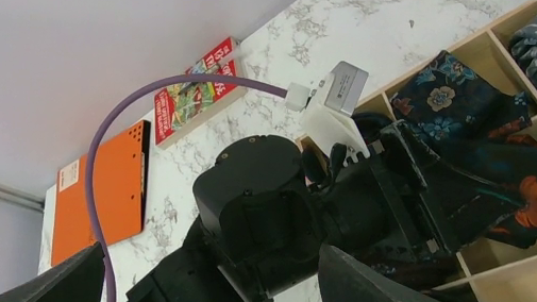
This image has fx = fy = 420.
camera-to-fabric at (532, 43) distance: 35.6 cm
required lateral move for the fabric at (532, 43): right
